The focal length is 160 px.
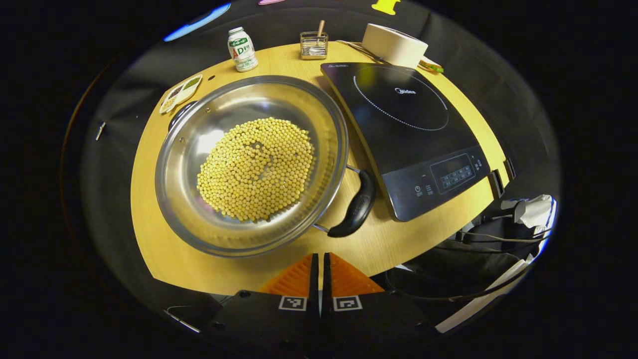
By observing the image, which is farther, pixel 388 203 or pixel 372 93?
pixel 372 93

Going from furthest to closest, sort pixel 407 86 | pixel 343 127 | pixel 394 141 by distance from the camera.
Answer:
pixel 407 86
pixel 394 141
pixel 343 127

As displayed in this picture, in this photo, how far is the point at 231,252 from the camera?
135mm

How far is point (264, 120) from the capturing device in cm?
23.0

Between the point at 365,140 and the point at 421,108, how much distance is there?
146 millimetres

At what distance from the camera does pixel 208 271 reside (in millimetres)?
181

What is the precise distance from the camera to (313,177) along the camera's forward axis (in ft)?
0.69

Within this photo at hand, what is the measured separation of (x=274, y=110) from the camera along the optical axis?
0.23m

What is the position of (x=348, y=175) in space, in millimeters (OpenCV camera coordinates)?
(43, -12, 230)

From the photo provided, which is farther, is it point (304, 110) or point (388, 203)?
point (304, 110)

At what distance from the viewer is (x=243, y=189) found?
0.673ft

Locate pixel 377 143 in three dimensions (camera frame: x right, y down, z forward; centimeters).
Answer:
(7.4, -5.7, 19.0)

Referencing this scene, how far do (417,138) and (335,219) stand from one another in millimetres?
179

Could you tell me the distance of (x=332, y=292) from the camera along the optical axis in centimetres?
7.5

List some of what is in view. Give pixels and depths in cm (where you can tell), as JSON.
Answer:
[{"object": "bag", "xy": [537, 211]}, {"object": "wide steel pot", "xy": [189, 209], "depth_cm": 17.5}, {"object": "wire caddy", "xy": [314, 44]}, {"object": "small bottle", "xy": [242, 49]}, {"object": "white roll", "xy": [394, 44]}, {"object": "black induction cooktop", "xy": [408, 134], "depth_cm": 19.3}]

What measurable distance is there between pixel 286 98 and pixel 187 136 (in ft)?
0.60

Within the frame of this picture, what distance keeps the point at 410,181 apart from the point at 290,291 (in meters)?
0.19

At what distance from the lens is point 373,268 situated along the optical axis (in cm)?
19.3
